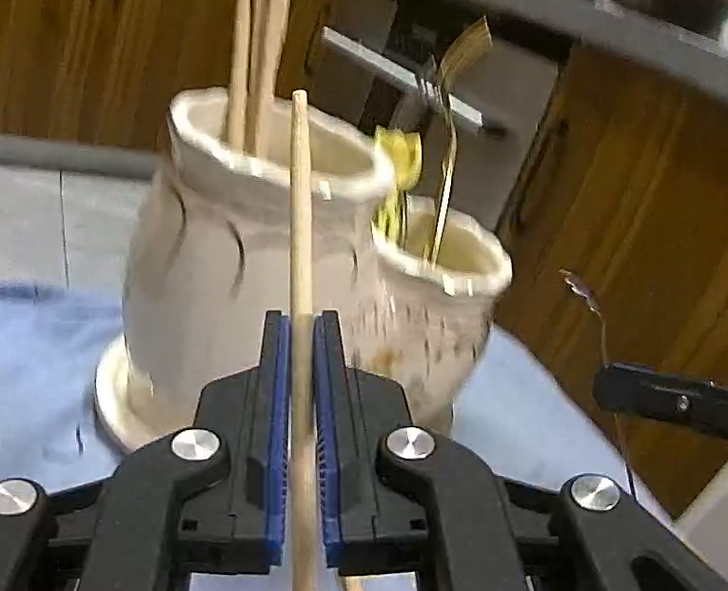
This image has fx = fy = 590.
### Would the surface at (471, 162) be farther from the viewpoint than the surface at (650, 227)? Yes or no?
yes

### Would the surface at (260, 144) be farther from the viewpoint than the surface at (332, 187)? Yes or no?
yes

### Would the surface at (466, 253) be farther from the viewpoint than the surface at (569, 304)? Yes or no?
no

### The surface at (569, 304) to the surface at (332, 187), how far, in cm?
53.1

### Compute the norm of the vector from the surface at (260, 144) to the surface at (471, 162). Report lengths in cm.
59.2

